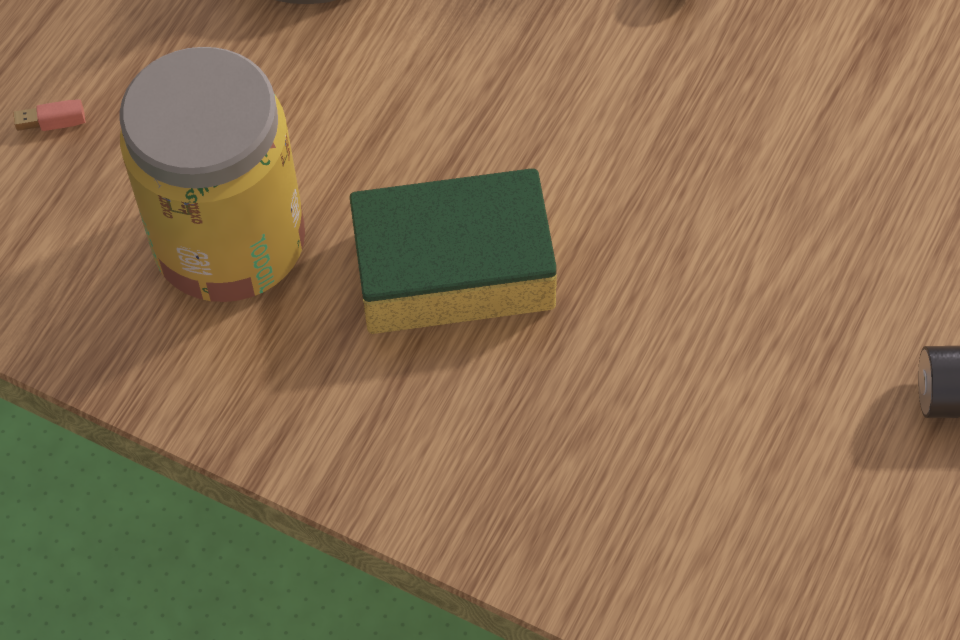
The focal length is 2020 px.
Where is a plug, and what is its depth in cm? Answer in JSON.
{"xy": [51, 116], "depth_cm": 101.6}
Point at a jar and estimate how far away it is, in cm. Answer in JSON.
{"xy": [212, 173], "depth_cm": 87.9}
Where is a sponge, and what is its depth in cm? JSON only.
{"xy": [453, 250], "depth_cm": 94.2}
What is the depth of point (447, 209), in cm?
95.3
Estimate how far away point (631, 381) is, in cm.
94.8
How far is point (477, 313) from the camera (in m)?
0.959
